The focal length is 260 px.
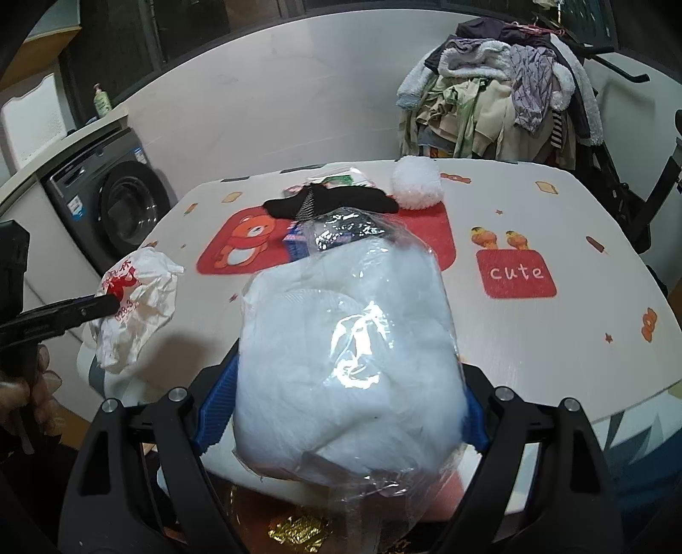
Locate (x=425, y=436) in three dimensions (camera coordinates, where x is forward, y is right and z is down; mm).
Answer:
(69, 27, 52)

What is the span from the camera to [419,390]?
77mm

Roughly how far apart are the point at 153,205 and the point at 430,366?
4.529 ft

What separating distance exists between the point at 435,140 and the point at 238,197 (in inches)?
25.72

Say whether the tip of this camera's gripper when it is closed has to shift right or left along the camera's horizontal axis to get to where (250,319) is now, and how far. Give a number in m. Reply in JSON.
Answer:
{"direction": "left", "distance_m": 0.035}

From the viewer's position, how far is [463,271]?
0.269 m

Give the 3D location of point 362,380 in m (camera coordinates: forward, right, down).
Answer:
(0.079, 0.007, 0.034)

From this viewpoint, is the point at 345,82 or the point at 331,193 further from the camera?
the point at 345,82

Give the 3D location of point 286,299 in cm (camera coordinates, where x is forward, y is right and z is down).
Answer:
(9.6, -2.0, 1.0)

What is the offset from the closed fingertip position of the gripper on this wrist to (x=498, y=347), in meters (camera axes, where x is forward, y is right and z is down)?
(0.069, 0.140, 0.030)

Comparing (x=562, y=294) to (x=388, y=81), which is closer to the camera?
(x=562, y=294)

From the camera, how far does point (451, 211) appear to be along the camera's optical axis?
0.352 m

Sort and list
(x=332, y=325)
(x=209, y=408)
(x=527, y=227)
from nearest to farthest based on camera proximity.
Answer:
1. (x=209, y=408)
2. (x=332, y=325)
3. (x=527, y=227)

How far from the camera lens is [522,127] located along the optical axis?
0.501 m

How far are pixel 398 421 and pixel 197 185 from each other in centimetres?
143.5

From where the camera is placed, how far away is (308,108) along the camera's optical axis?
3.236ft

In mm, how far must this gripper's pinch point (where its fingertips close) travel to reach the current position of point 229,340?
184

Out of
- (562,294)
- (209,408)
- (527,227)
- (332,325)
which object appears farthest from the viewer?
(527,227)

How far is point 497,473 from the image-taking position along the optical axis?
1.58 inches

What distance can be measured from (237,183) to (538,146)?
2.863ft

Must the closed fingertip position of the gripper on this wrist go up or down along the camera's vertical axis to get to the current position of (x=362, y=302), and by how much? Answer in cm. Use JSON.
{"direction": "up", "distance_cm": 2.6}

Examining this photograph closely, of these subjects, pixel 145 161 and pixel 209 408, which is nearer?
pixel 209 408

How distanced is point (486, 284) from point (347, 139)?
1.062 metres

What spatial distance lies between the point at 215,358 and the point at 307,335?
0.213 meters

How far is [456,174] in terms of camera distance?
1.416ft

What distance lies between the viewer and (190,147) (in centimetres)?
102.6

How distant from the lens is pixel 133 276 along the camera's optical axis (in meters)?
0.175
